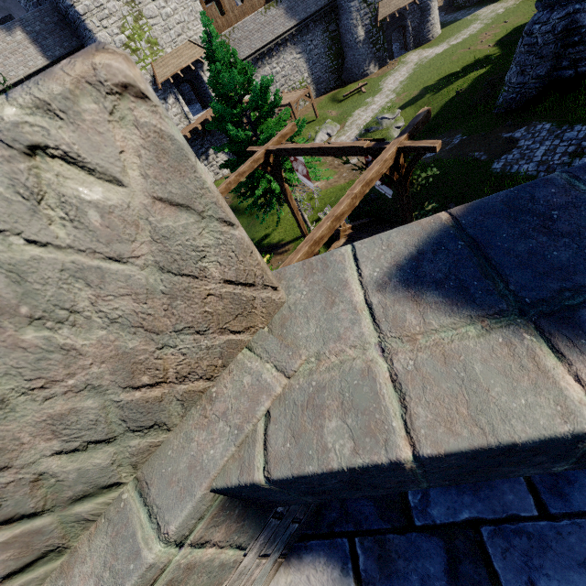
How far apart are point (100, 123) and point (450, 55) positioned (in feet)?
136

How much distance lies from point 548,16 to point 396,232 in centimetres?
2120

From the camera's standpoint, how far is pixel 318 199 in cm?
2145

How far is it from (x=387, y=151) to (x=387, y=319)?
8.19 meters

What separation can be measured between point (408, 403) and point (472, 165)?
17.0 metres

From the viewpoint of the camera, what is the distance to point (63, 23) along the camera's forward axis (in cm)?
2175

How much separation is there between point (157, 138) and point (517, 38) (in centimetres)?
4017

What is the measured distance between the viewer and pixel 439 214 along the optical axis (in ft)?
4.36

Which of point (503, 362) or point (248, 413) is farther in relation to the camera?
point (248, 413)

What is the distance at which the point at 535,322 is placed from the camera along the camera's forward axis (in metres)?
0.89

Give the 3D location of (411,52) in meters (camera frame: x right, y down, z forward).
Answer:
(14.28, -28.94, 35.28)

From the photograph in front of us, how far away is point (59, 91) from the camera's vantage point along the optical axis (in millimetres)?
635

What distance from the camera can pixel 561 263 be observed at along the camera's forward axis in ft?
3.17

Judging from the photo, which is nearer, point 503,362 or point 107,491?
point 503,362

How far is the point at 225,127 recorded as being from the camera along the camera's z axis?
13773 mm

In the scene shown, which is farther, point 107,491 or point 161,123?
point 107,491

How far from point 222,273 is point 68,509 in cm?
90

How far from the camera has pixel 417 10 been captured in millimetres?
33625

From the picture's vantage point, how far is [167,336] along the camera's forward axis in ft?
3.24

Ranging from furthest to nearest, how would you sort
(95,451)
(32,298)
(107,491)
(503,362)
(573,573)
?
(573,573), (107,491), (95,451), (503,362), (32,298)

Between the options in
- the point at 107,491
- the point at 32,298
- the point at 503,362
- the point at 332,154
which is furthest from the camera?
the point at 332,154

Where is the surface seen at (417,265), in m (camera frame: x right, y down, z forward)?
(0.50, -0.11, 1.19)

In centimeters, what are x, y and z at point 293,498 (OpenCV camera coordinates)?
(0, 80, 114)
